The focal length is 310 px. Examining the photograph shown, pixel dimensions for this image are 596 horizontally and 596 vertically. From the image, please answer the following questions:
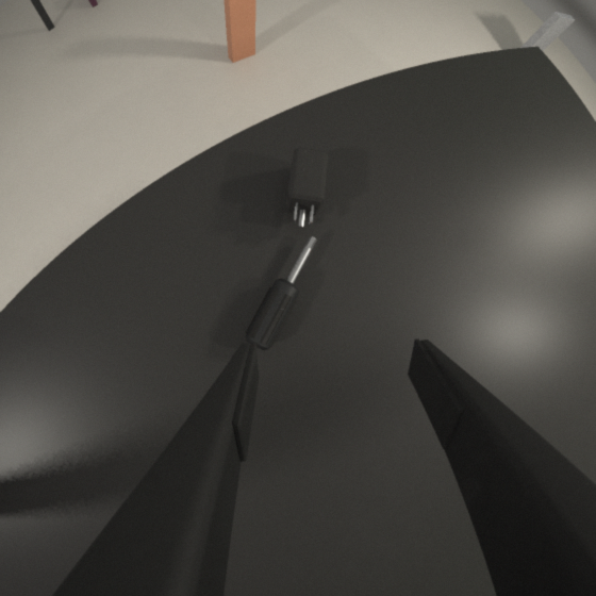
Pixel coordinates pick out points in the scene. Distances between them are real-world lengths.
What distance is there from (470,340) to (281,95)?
136.8 cm

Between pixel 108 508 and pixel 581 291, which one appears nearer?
pixel 108 508

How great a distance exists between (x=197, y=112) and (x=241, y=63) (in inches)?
14.74

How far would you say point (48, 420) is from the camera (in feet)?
0.704

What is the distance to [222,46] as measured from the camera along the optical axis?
1.204 meters

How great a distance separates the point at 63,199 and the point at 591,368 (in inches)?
68.08

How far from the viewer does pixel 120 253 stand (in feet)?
0.784

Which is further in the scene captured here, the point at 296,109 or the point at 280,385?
the point at 296,109

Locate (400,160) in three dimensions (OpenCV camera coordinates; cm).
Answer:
(10.3, -13.8, 27.7)

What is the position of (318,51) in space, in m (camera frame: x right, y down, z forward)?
(0.108, -1.287, 1.258)

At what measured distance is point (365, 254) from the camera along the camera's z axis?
263mm

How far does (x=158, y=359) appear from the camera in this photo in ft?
0.771

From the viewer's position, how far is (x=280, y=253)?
255 millimetres

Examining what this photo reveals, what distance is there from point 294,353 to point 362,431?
0.303 feet

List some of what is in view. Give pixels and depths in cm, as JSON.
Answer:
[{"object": "screwdriver", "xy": [277, 305], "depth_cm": 22.9}]

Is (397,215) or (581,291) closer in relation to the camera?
(397,215)

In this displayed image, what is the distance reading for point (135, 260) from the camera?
0.788 feet

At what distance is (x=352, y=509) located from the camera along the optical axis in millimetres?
241
